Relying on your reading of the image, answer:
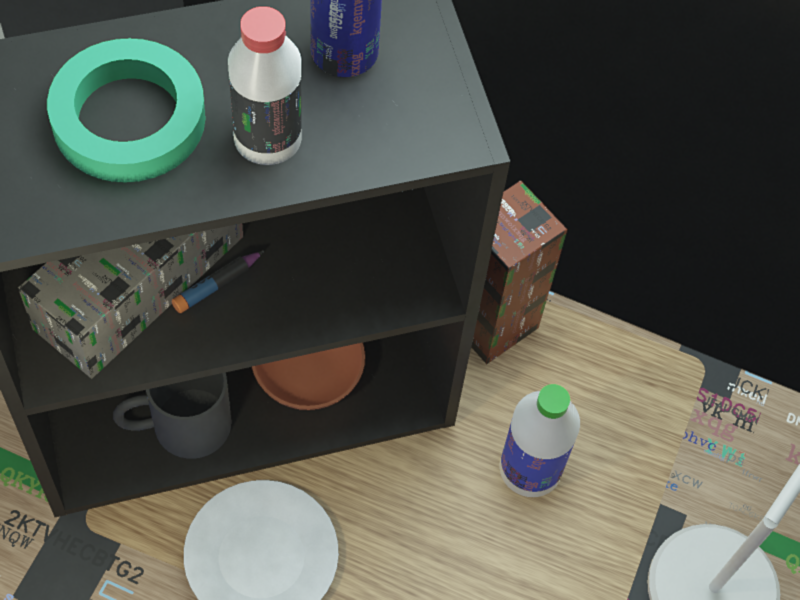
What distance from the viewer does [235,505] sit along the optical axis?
1489mm

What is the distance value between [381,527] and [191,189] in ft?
1.72

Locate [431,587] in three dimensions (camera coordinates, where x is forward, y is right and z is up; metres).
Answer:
(1.471, 0.031, -0.284)

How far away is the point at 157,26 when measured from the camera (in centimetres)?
117.0

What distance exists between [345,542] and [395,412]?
147 mm

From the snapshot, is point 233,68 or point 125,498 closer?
point 233,68

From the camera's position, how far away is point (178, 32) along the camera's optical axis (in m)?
1.17

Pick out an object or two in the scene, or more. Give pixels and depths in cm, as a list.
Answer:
- mug [184, 403]: 153.4 cm
- bottle [539, 441]: 141.4 cm

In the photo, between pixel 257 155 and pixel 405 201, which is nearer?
pixel 257 155

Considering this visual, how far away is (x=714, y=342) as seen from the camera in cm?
219.9

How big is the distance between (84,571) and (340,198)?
1.830ft

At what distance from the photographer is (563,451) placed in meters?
1.43

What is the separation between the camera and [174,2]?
8.983ft

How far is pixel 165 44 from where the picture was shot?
1162mm

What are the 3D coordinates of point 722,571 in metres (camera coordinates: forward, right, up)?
(1.382, 0.299, -0.252)

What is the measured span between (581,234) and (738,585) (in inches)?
29.49

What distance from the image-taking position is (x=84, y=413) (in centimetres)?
152.7

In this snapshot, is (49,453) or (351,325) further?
(49,453)
